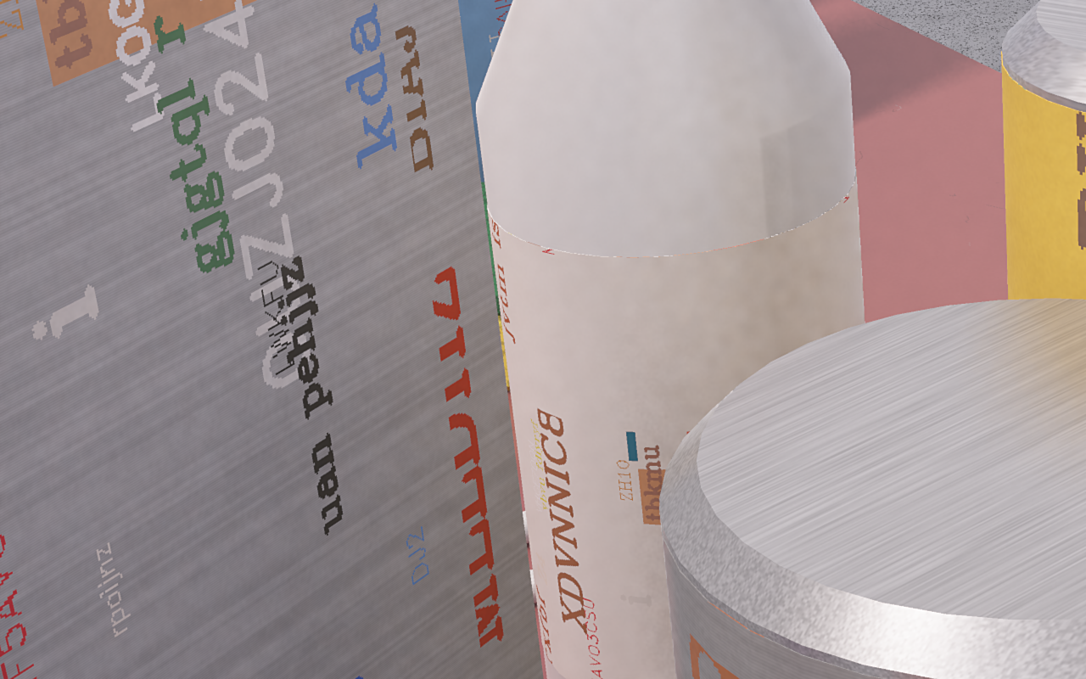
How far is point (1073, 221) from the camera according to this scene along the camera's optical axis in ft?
0.870

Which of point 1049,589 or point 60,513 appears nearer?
point 1049,589

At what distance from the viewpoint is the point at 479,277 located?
27.6 centimetres

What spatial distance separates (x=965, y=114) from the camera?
2.066 ft

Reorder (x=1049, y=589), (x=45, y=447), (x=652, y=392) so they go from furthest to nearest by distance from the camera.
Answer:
1. (x=652, y=392)
2. (x=45, y=447)
3. (x=1049, y=589)

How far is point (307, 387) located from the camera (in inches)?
10.09

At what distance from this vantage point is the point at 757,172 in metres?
0.330

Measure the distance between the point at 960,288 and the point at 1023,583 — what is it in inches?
12.88

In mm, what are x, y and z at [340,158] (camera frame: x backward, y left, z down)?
(-254, 21, -19)

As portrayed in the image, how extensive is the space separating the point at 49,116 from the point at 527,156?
0.400 feet

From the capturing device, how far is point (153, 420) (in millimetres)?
239

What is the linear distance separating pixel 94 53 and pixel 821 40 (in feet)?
0.470

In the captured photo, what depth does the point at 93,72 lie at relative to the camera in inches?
8.84

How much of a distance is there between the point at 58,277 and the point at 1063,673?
99 mm

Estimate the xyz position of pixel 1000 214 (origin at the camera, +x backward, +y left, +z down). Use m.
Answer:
(-0.566, -0.108, -0.030)

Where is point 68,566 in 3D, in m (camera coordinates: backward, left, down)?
(-0.233, 0.046, 0.022)

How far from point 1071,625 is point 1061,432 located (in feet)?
0.113

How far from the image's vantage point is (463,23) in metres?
0.558

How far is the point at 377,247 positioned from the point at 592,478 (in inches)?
3.91

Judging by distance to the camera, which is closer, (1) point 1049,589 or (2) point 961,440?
(1) point 1049,589

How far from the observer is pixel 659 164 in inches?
12.85

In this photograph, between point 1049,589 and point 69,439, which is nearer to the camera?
point 1049,589

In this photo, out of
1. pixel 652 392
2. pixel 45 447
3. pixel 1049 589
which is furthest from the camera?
pixel 652 392
